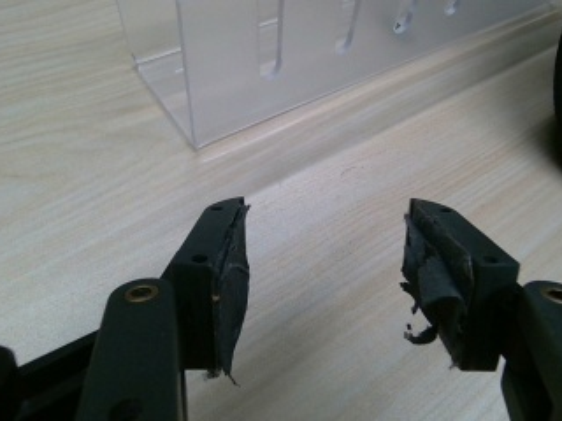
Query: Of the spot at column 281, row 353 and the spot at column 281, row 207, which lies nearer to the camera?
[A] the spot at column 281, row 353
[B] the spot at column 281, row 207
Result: A
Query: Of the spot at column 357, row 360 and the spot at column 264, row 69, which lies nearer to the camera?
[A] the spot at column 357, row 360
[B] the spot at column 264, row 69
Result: A
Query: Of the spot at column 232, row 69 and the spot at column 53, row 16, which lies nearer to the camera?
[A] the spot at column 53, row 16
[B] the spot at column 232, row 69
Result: B
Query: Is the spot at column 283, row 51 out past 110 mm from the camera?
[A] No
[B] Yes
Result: B
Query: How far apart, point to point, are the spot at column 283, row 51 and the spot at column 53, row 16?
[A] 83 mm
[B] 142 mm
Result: B
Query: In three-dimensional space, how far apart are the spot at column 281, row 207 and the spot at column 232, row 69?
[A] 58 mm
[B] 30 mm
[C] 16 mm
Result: A
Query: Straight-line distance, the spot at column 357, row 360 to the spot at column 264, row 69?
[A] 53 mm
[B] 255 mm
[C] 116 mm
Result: C
